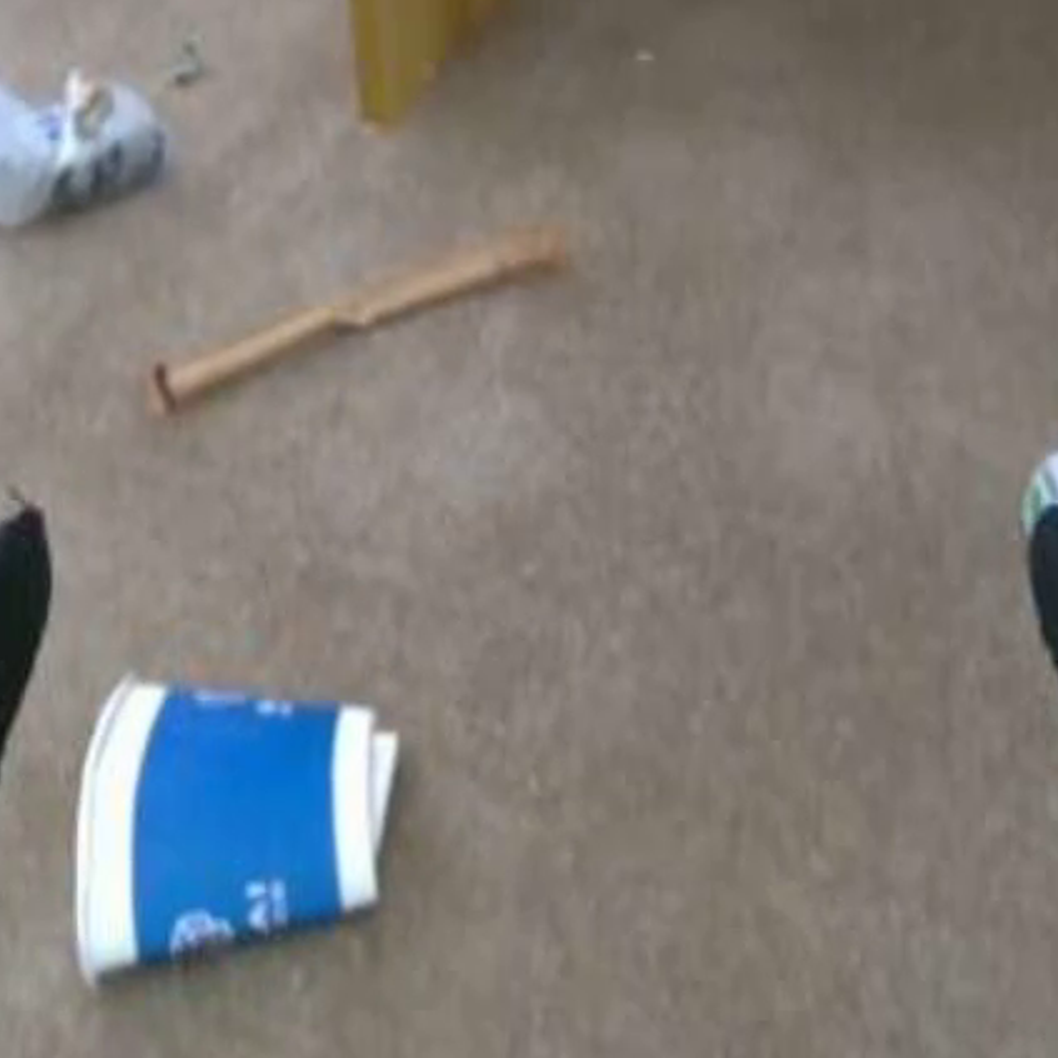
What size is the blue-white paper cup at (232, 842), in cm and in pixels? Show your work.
Actual span ≈ 11.8 cm
Edge pixels: (79, 824), (377, 860)
Apparent span = √((377 − 79)² + (860 − 824)²) = 300 px
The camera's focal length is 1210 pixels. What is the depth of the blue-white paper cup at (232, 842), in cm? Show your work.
Depth = focal length × actual span ÷ apparent span = 1210 × 11.8 ÷ 300 = 47.6 cm
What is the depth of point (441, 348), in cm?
68.8
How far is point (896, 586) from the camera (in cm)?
54.8
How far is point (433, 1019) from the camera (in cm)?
43.9
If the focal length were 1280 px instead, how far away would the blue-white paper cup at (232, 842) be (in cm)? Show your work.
Depth = focal length × actual span ÷ apparent span = 1280 × 11.8 ÷ 300 = 50.3 cm
